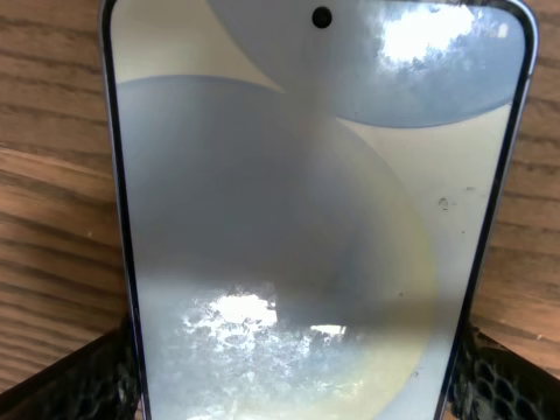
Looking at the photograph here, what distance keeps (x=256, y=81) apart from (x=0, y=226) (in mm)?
67

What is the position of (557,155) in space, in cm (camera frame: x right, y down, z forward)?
(6.0, -1.2, 7.9)

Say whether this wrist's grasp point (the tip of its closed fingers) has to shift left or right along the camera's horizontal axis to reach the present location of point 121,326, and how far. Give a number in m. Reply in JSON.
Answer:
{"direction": "left", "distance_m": 0.041}

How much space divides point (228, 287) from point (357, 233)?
0.031 metres

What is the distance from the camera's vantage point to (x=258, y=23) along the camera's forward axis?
0.067 m

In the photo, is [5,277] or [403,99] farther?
[5,277]

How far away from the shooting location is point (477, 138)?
2.85 inches

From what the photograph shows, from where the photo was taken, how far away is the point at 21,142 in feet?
0.267

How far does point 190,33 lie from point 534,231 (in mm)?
85

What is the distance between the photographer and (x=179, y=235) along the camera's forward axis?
82mm

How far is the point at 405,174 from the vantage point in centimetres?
7.5

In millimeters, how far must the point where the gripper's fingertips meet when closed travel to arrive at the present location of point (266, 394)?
15

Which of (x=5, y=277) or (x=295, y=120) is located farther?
(x=5, y=277)

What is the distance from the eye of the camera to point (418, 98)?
0.070 m

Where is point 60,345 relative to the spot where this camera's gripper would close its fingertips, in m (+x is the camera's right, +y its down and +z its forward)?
(-0.060, 0.001, 0.004)

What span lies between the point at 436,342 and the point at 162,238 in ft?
0.221

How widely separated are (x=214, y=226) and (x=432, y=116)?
49 millimetres

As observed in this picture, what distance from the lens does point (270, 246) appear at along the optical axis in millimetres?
81

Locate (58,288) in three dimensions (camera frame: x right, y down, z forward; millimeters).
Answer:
(-53, 19, 93)

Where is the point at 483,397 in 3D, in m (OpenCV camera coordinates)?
(0.044, 0.040, 0.079)

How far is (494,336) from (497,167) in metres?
0.047

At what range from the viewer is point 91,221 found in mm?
87

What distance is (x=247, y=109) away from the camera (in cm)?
7.3
